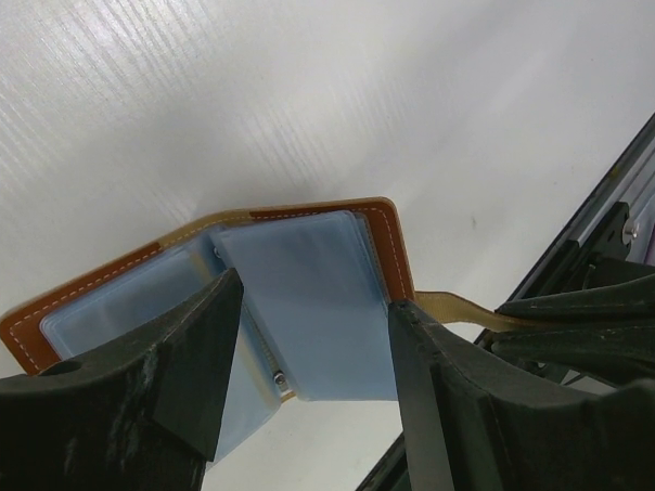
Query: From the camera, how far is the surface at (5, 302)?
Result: About 138mm.
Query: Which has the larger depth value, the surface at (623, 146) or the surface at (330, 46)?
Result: The surface at (623, 146).
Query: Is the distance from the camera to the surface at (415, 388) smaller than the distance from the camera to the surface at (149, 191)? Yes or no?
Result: Yes.
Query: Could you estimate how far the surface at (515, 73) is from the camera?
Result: About 284mm.
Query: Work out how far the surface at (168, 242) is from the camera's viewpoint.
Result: About 166mm.
